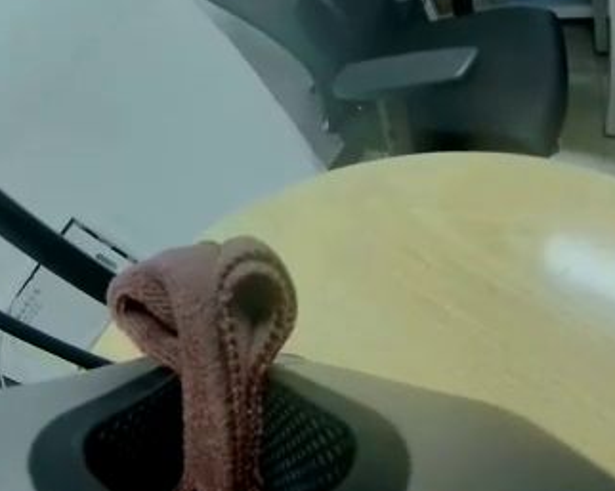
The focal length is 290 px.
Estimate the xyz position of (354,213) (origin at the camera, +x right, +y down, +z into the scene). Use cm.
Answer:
(3.3, -2.3, 20.8)

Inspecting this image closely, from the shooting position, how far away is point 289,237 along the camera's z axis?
22.8cm

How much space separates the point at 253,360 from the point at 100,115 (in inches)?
20.79

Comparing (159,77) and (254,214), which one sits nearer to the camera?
(254,214)

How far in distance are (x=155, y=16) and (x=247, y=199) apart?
45.1 centimetres

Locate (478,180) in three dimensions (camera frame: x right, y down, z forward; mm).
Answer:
(106, -36, 170)

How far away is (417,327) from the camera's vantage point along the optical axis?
0.15 metres

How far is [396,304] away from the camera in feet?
0.53

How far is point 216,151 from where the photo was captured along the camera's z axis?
577 millimetres

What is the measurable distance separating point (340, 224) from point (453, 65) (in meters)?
0.29

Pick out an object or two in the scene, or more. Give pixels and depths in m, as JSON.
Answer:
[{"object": "reddish-brown cloth", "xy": [218, 333], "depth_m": 0.082}]

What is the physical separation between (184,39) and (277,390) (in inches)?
24.37

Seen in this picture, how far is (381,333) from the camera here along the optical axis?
0.16 meters

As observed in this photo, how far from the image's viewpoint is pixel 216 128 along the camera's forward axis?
0.56 metres

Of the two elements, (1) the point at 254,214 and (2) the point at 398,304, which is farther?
(1) the point at 254,214

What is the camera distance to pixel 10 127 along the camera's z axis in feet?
0.93

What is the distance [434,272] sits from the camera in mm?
159

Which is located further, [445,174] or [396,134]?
[396,134]
